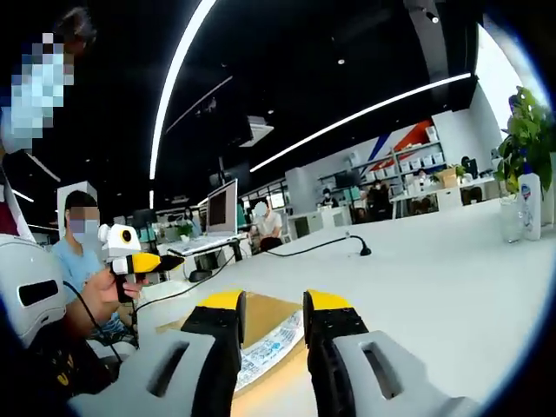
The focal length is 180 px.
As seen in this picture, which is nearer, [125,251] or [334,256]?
[125,251]

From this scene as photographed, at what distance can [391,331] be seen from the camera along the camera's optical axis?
16.2 centimetres

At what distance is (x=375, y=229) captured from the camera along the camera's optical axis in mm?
795

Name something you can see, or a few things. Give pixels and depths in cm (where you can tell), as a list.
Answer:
- bottle [526,201]
- monitor [222,208]: 85.3 cm
- black cable [364,251]
- large white table [425,279]: 24.0 cm
- cardboard package [271,340]: 17.0 cm
- board [265,311]: 26.6 cm

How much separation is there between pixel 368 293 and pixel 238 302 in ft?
0.953

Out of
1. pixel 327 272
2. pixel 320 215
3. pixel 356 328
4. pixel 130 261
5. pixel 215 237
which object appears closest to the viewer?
pixel 356 328

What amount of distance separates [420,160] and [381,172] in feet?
4.219

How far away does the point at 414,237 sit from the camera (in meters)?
0.485

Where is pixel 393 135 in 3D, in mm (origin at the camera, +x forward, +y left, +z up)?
(4423, -3593, 2278)

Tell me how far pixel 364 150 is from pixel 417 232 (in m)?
5.387

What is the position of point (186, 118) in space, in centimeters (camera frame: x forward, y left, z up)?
(83.9, 49.4, 50.5)

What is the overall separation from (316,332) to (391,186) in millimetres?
5527

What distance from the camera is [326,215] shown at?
3.828 metres

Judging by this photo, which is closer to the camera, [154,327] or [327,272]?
[154,327]

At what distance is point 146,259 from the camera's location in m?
0.191

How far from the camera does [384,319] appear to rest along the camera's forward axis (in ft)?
0.633

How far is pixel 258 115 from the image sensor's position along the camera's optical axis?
11.094ft

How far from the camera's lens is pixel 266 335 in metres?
0.189
